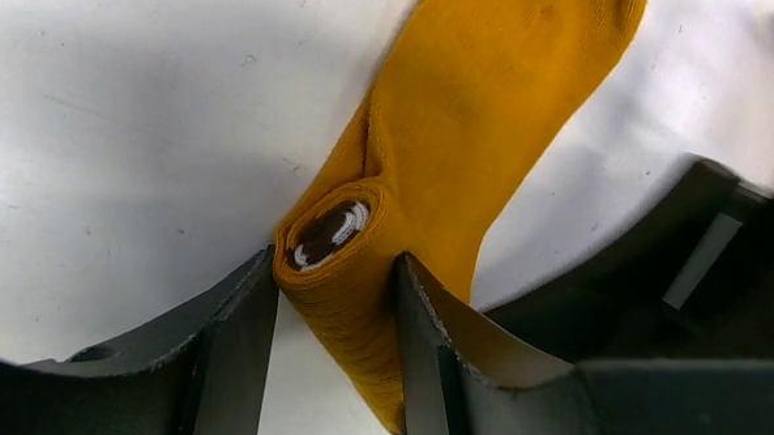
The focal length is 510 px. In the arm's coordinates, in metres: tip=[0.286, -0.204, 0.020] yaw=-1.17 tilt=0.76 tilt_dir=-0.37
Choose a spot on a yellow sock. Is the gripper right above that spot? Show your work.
Yellow sock: pixel (529, 13)
Going straight down, the gripper lands at: (334, 261)
Offset right in the picture ≈ 0.080 m
Offset up in the picture ≈ 0.067 m
Picture right, in the arm's axes = (cos(yaw), sin(yaw)) = (cos(-1.17), sin(-1.17)) = (0.390, -0.921)
Picture up, in the arm's axes = (-sin(yaw), cos(yaw)) = (0.921, 0.390)
Move = offset right × picture right + offset up × picture up = 0.080 × (0.390, -0.921) + 0.067 × (0.921, 0.390) = (0.093, -0.048) m
New position = tip + move = (0.286, -0.204) + (0.093, -0.048) = (0.379, -0.252) m
Distance to move = √(0.093² + (-0.048)²) = 0.105 m
Lined up (within 0.02 m)? 0.105 ≥ 0.02, so no
